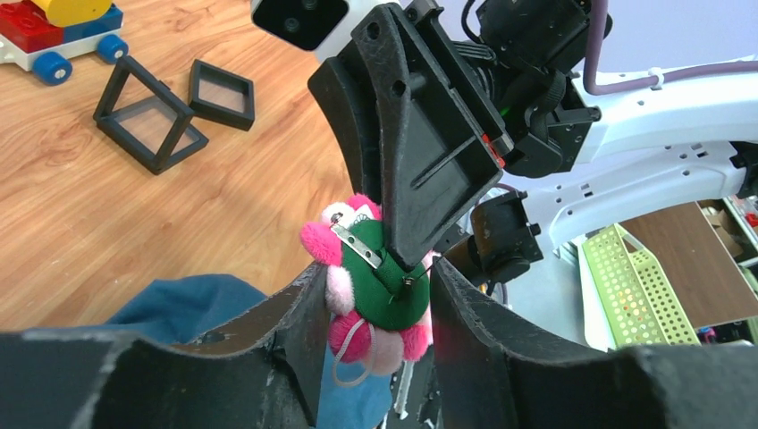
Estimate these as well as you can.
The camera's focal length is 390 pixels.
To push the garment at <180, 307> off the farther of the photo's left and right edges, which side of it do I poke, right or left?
Left.

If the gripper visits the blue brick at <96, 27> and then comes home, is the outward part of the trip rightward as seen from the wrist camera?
No.

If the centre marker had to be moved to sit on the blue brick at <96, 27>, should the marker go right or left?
Left.

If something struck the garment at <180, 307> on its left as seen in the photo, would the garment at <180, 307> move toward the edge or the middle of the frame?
The middle.

